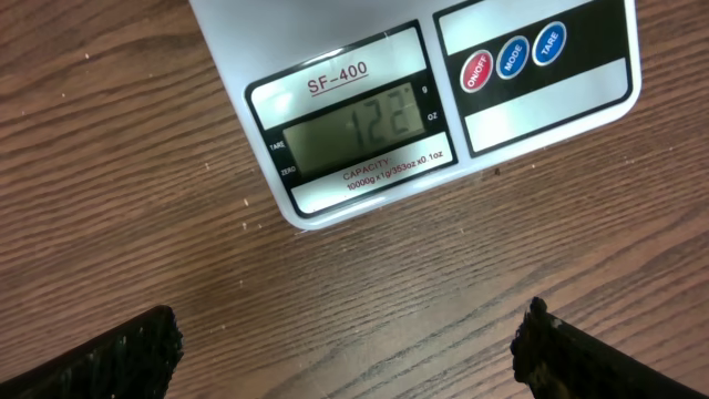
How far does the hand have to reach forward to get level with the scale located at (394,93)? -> About 3 inches along the axis.
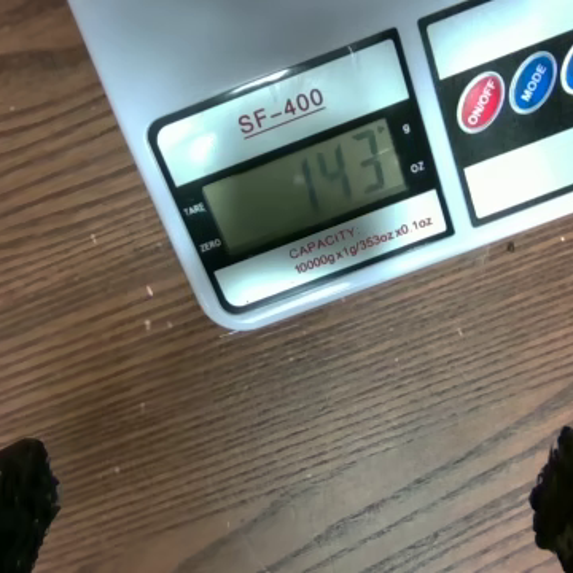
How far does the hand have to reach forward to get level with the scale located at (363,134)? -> About 3 inches along the axis.
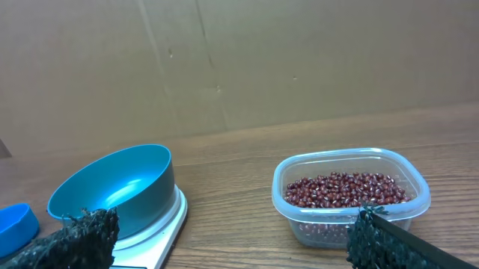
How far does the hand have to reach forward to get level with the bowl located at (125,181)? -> About 11 inches along the axis.
